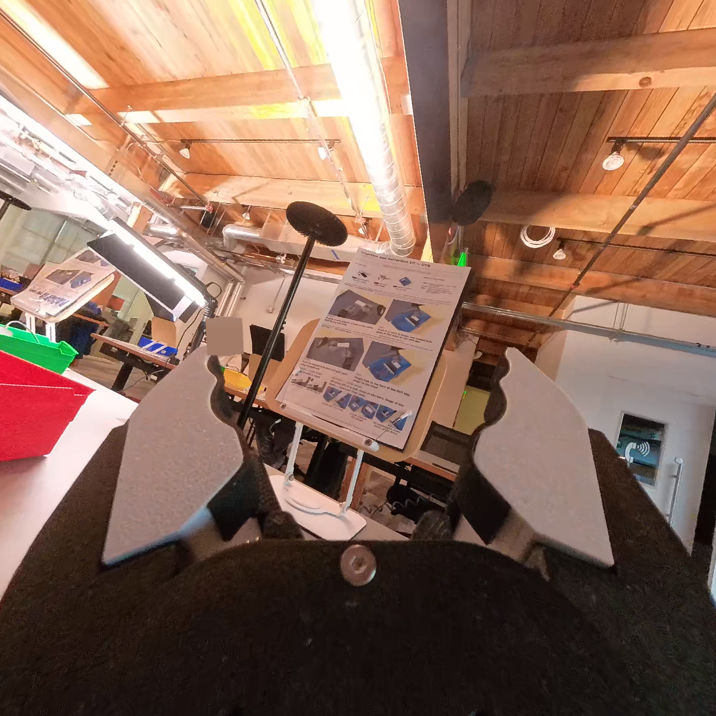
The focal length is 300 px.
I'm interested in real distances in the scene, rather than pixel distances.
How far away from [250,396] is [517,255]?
12.688 ft

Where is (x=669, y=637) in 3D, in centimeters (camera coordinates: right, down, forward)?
(4.7, 4.2, 4.6)

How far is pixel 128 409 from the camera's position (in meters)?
0.779

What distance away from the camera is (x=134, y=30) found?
2.751m

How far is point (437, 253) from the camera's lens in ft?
9.250

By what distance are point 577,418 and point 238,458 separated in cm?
9.2

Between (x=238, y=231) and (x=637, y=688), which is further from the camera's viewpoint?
(x=238, y=231)

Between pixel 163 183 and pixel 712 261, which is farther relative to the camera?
pixel 163 183

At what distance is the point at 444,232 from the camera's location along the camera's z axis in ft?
9.274

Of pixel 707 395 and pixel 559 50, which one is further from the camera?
pixel 707 395

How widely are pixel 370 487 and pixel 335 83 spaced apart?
393.8cm

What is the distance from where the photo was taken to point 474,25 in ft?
6.335

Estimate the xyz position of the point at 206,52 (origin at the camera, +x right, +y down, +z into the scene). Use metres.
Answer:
(-1.372, -2.763, 2.713)

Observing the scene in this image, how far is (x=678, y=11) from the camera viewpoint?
1600 millimetres

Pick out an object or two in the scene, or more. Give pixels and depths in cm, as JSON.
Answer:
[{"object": "red bin", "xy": [35, 410], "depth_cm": 37.6}, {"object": "black pole", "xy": [269, 348], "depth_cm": 179.0}, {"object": "green bin", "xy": [38, 348], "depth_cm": 71.3}, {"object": "white stand", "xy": [319, 512], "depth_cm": 55.0}]

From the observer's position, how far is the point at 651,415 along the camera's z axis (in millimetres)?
3773

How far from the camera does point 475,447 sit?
0.076m

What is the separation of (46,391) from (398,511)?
1.661 metres
